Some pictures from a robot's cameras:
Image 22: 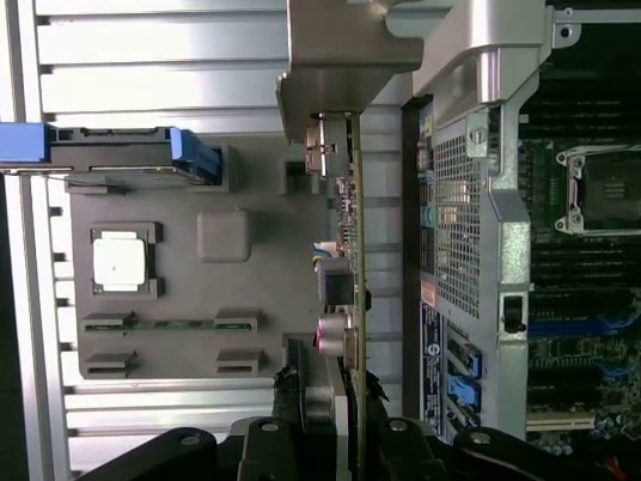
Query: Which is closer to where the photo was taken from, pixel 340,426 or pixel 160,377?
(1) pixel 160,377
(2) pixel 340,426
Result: (2)
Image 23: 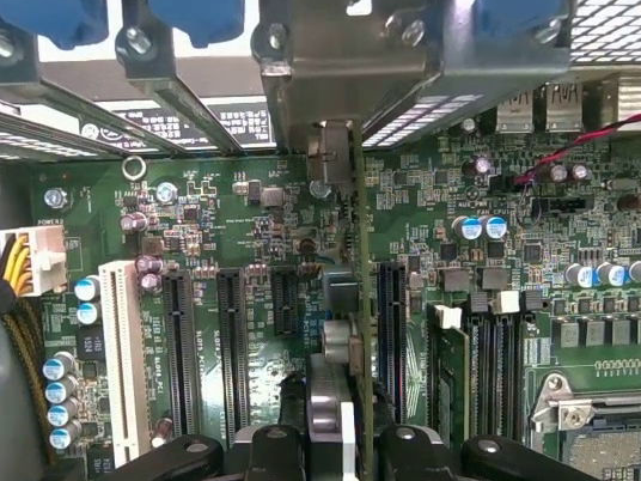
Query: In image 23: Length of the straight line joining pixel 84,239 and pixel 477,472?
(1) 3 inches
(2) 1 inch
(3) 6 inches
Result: (3)
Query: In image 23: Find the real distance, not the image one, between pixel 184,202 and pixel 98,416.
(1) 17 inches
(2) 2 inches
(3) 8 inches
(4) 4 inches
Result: (4)
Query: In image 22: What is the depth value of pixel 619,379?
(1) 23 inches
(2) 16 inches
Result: (2)
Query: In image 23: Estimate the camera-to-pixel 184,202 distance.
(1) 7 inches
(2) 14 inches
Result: (1)
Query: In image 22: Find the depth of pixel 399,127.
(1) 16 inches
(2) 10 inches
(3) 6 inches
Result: (1)
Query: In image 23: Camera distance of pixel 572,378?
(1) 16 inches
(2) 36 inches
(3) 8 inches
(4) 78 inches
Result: (3)
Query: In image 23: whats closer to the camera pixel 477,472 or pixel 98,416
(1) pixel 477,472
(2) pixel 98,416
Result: (1)
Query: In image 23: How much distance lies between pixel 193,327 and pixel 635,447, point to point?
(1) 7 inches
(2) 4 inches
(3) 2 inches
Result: (1)
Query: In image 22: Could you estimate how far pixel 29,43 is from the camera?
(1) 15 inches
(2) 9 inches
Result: (1)
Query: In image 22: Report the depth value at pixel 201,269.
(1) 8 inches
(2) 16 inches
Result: (2)
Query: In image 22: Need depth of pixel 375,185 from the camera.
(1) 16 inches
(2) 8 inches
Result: (1)
